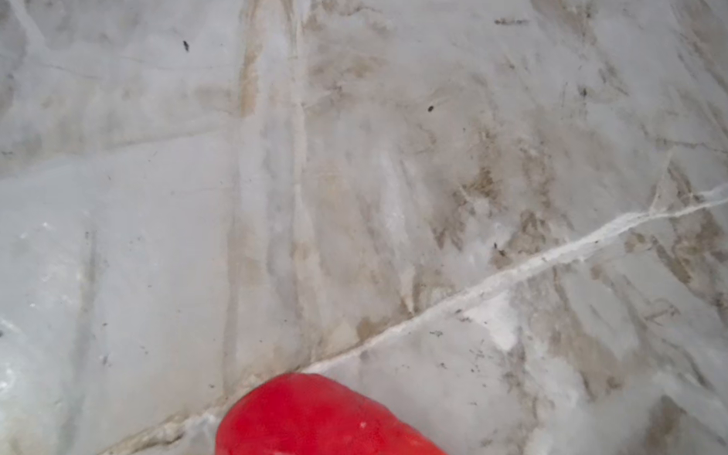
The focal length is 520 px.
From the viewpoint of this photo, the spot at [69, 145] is 0.159 m away.
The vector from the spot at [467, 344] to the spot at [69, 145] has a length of 0.130 m.
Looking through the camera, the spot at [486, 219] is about 0.181 m away.
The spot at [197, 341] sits 0.140 m from the camera.
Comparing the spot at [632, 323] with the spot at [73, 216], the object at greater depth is the spot at [632, 323].
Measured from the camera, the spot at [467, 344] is 0.157 m away.
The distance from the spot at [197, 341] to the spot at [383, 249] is 0.062 m.
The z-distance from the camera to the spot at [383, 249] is 0.166 m.
